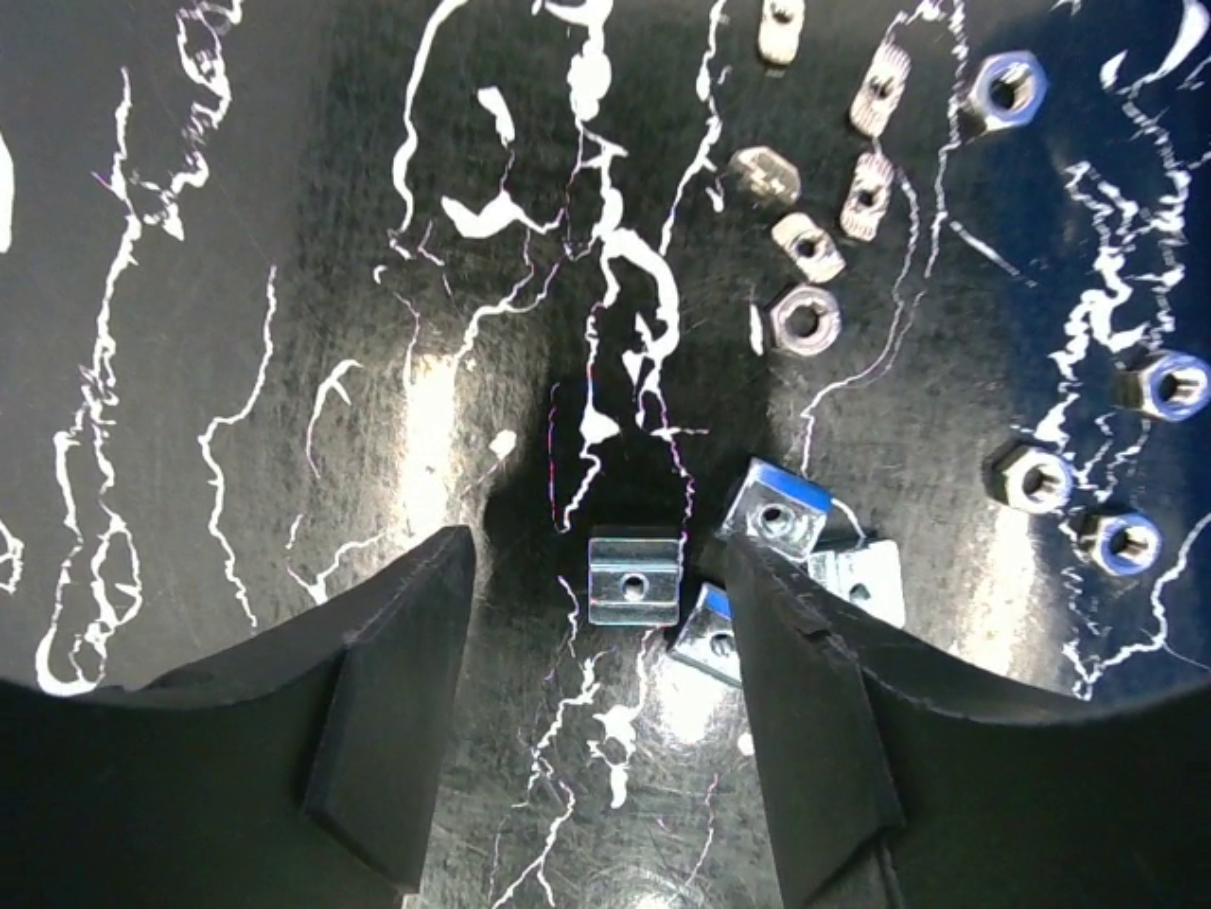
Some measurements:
Judging by the image, how wide do you think the silver nut seen at (1007, 93) is? Answer in a sentence. Edge to edge, the silver nut seen at (1007, 93) spans 1.5 cm.
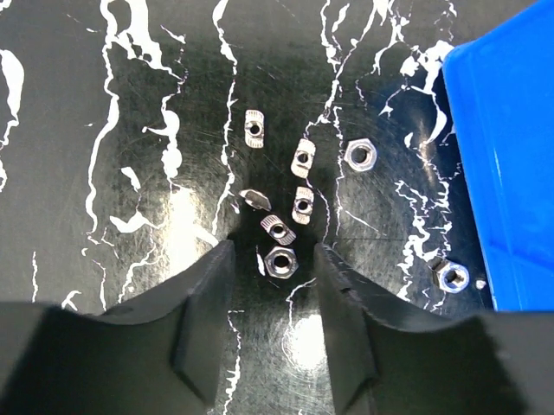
Judging by the image, how wide do you think the small hex nut seen at (451, 276) is? Answer in a sentence. Edge to edge, the small hex nut seen at (451, 276) spans 1.6 cm.
